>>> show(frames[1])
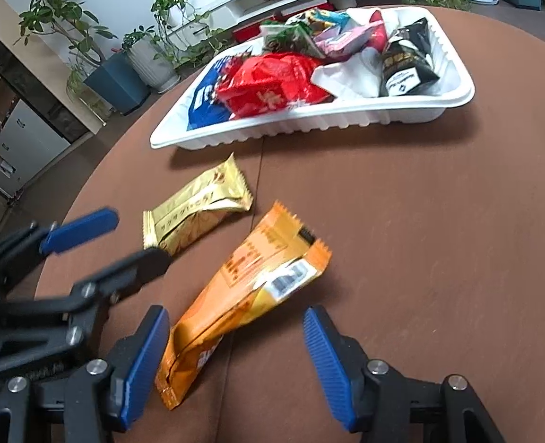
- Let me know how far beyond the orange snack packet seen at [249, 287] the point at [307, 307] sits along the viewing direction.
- Roughly 0.023 metres.
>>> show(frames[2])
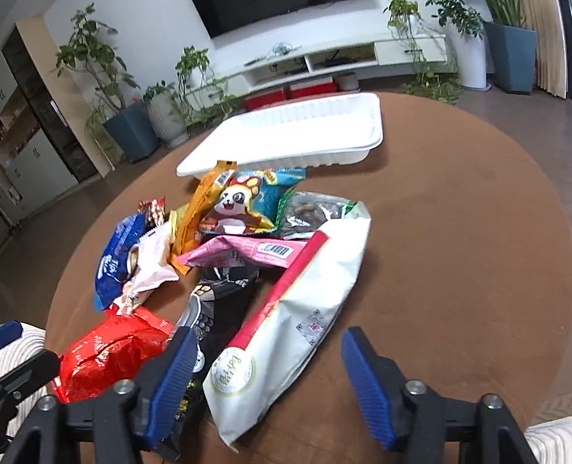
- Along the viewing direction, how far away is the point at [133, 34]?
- Roughly 1.751 metres.
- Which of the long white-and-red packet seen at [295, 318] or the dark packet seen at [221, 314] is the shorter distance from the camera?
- The long white-and-red packet.
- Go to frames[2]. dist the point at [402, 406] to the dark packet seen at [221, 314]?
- Roughly 0.154 metres.
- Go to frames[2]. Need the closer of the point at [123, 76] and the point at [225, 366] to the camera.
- The point at [225, 366].
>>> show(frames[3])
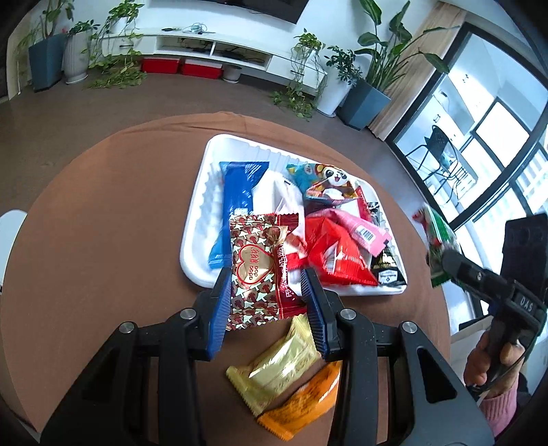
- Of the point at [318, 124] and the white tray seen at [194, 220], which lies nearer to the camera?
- The white tray seen at [194, 220].
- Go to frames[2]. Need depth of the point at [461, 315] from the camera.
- Roughly 0.166 metres.
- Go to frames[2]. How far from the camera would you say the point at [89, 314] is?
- Roughly 0.287 metres.
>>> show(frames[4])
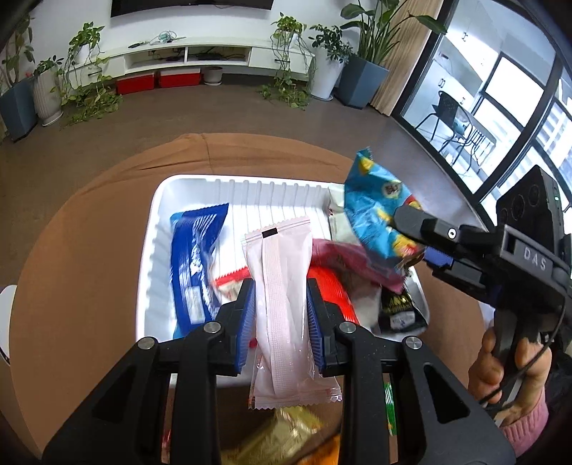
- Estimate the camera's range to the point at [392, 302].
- Roughly 0.193 metres.
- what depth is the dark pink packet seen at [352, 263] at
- Roughly 0.194 metres.
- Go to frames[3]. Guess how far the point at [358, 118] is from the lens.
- Roughly 2.037 metres.
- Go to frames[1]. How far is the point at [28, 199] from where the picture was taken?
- Roughly 2.745 metres.
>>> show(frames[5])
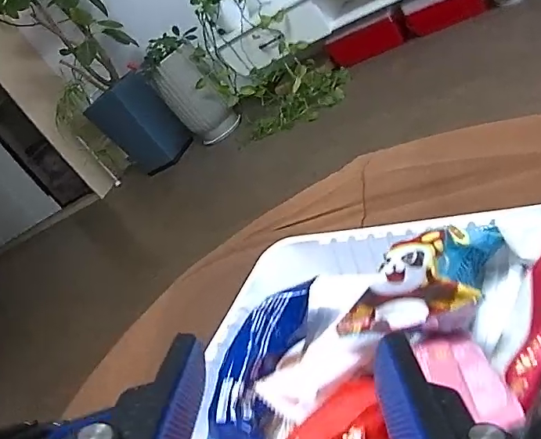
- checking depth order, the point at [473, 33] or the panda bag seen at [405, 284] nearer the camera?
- The panda bag seen at [405, 284].
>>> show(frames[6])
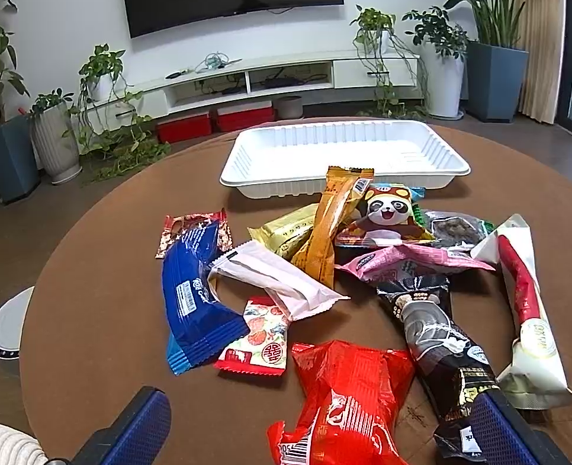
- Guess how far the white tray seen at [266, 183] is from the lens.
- Roughly 0.377 metres.
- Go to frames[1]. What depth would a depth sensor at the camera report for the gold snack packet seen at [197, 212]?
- Roughly 0.180 metres.
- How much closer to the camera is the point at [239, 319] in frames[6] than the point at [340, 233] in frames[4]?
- 0.040 metres.
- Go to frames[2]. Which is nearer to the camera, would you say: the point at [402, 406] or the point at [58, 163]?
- The point at [402, 406].
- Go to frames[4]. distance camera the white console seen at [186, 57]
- Roughly 1.229 metres.
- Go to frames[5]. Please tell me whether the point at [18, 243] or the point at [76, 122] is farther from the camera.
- The point at [18, 243].
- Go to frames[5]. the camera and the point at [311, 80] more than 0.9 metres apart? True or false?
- True.
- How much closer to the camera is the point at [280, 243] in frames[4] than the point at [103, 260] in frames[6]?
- 0.220 metres.
